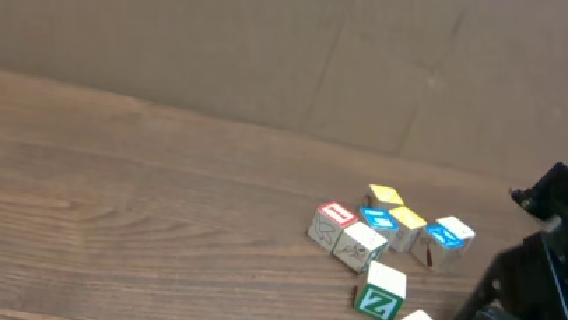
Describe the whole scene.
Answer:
A group of small toy blocks with coloured faces and printed letters or pictures sits on a brown wood-grain surface. Part of a black gripper reaches in from the right, and a plain brownish-grey area fills the top of the picture.
Let me know how far beyond the spot at pixel <439, 284> the spot at pixel <60, 52> sits along the viewing direction. Answer in cm. A rough figure will do.
Answer:
Around 12 centimeters deeper.
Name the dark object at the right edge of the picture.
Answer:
Black robot gripper
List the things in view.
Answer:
Alphabet blocks, wooden surface, black gripper, plain brownish-grey background
What's the distance to the point seen at <192, 14> from the camera position (cm)? A rough figure will do.
Answer:
The point seen at <192, 14> sits about 56 centimeters away.
What is the true 3D distance from the point seen at <192, 14> to the spot at pixel <353, 190> (cm)? A rough figure will do.
Answer:
Roughly 29 centimeters in a straight line.
